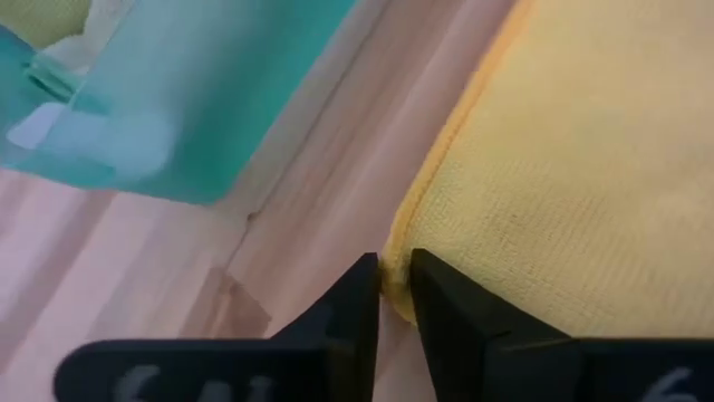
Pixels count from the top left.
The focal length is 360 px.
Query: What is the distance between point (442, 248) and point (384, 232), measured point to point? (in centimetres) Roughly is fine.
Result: Estimated: 2 cm.
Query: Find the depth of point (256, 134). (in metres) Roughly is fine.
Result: Maybe 0.15 m.
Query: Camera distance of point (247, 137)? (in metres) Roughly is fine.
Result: I'd estimate 0.15 m.
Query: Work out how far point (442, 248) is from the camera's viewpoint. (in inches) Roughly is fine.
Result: Its depth is about 4 in.
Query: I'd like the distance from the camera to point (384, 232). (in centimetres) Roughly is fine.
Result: Somewhere near 12 cm.
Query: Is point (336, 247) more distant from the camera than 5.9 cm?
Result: Yes
